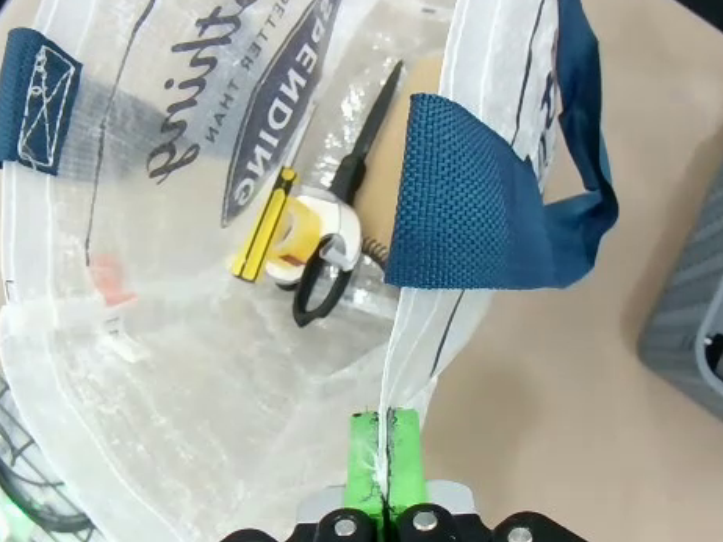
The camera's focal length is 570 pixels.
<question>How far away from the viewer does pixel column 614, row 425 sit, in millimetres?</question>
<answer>369 millimetres</answer>
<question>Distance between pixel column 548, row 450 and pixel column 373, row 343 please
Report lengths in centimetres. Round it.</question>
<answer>15 centimetres</answer>
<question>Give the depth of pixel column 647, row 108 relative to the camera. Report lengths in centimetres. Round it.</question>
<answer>39 centimetres</answer>
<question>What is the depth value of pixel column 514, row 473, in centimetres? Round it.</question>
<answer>38 centimetres</answer>
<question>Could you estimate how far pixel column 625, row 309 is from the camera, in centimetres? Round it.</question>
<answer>38 centimetres</answer>
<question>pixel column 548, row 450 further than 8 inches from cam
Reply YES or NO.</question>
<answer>YES</answer>
